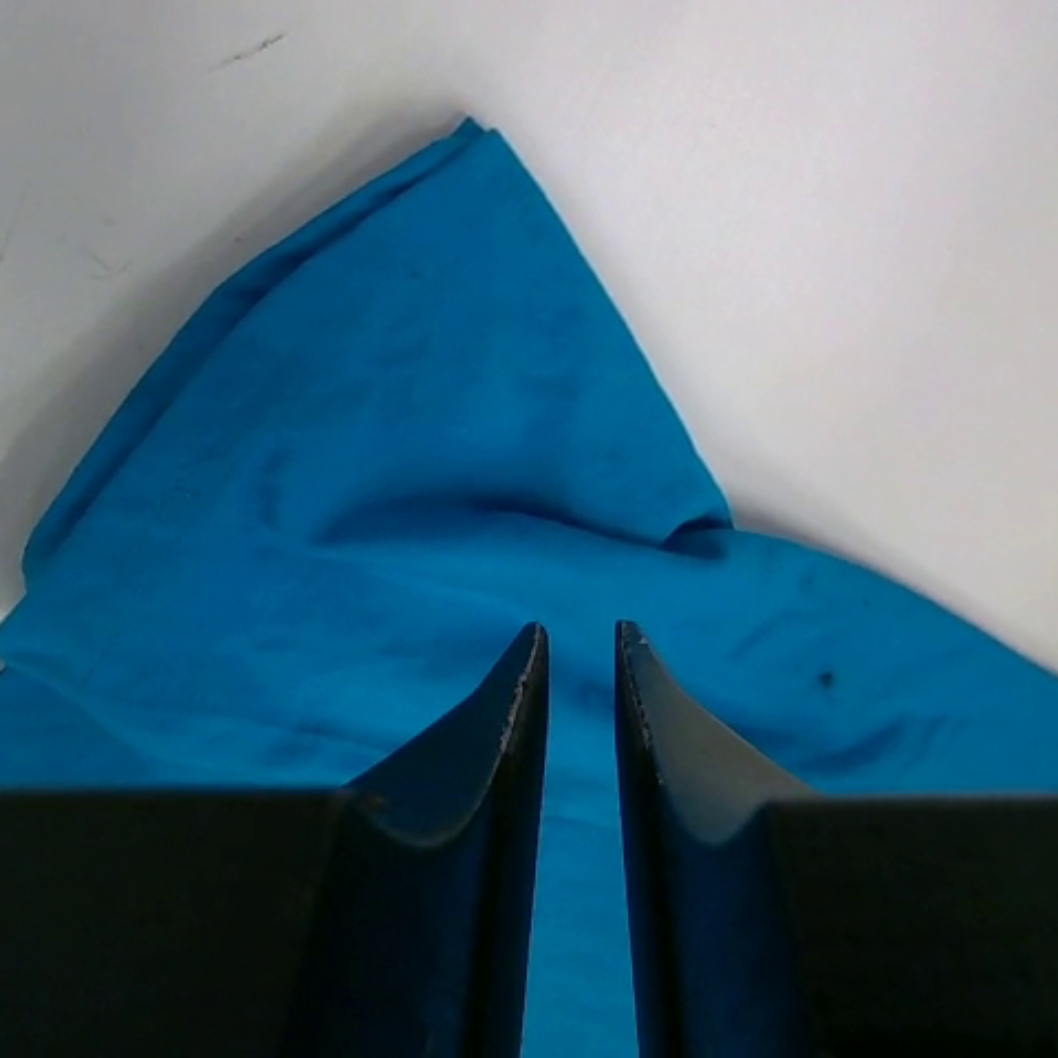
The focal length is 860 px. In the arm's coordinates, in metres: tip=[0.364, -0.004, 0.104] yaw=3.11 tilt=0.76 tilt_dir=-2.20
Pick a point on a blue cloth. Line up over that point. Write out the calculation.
Blue cloth: pixel (406, 446)
Spot straight below the gripper: (428, 527)
Offset right in the picture: about -0.003 m
Offset up in the picture: about 0.020 m
Picture right, in the arm's axes = (cos(yaw), sin(yaw)) = (cos(3.11), sin(3.11)) = (-1.000, 0.032)
Picture up, in the arm's axes = (-sin(yaw), cos(yaw)) = (-0.032, -1.000)
Move = offset right * picture right + offset up * picture up = -0.003 * (-1.000, 0.032) + 0.020 * (-0.032, -1.000) = (0.002, -0.020) m
Goal = tip + move = (0.364, -0.004) + (0.002, -0.020) = (0.366, -0.024) m
Length of the move = sqrt(0.002^2 + (-0.020)^2) = 0.02010 m
Lined up before moving (within 0.02 m)? 0.02010 >= 0.02, so no
